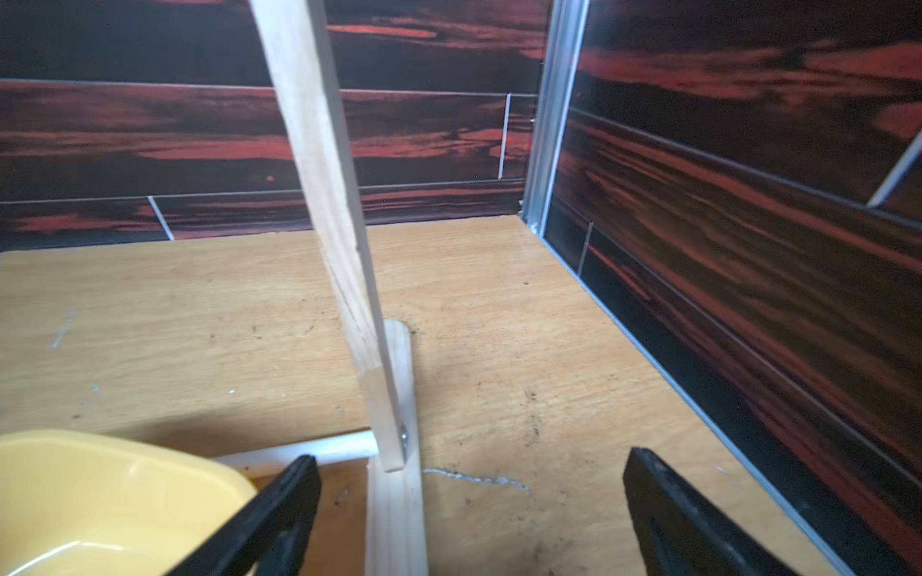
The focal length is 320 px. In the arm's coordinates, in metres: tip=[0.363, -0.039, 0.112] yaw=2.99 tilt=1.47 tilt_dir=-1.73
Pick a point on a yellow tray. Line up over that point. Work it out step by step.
Yellow tray: pixel (107, 505)
Going straight down, the gripper lands: below the image
Gap right in the image ≈ -0.165 m
Gap up in the image ≈ 0.021 m
Image right, in the arm's axes = (cos(yaw), sin(yaw)) = (cos(2.99), sin(2.99)) = (-0.989, 0.151)
Image up, in the arm's axes = (-sin(yaw), cos(yaw)) = (-0.151, -0.989)
Move = gap right * image right + gap up * image up = -0.165 * (-0.989, 0.151) + 0.021 * (-0.151, -0.989) = (0.160, -0.046) m
Target = tip + move = (0.363, -0.039) + (0.160, -0.046) = (0.523, -0.085) m
Length of the move = sqrt(0.160^2 + (-0.046)^2) = 0.166 m
Lined up to begin with (within 0.02 m)? 0.166 >= 0.02, so no
